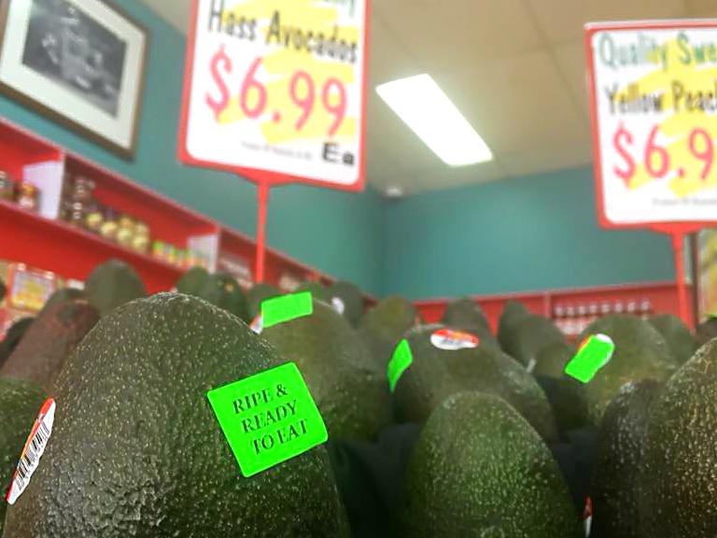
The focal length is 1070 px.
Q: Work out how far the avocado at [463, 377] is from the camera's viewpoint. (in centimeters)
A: 56.6 centimetres.
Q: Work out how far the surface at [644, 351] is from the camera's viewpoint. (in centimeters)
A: 59.1 centimetres.
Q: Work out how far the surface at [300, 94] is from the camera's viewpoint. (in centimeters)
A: 74.1 centimetres.
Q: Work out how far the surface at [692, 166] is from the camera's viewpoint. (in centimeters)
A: 76.9 centimetres.
